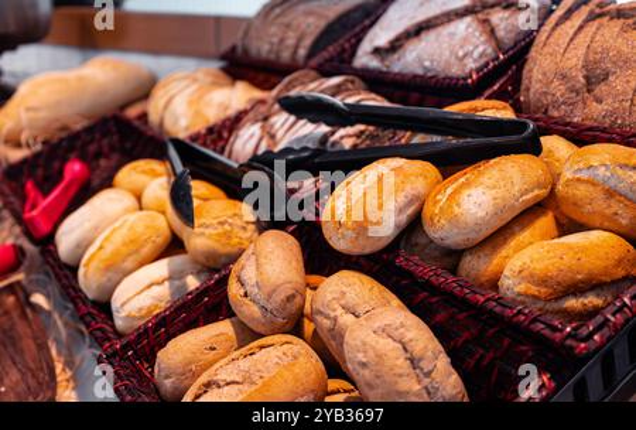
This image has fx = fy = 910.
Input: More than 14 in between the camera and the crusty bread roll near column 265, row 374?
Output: Yes
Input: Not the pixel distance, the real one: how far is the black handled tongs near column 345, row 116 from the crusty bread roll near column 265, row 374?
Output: The 3D distance between the black handled tongs near column 345, row 116 and the crusty bread roll near column 265, row 374 comes to 10.0 in.
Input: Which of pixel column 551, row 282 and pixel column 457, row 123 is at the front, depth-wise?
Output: Of pixel column 551, row 282 and pixel column 457, row 123, the shallower in depth is pixel column 551, row 282.
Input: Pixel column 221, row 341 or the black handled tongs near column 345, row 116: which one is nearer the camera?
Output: Looking at pixel column 221, row 341 and the black handled tongs near column 345, row 116, what sits nearer the lens is pixel column 221, row 341.
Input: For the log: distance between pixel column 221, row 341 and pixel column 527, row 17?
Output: The estimated distance from pixel column 527, row 17 to pixel column 221, row 341 is 15.7 in.
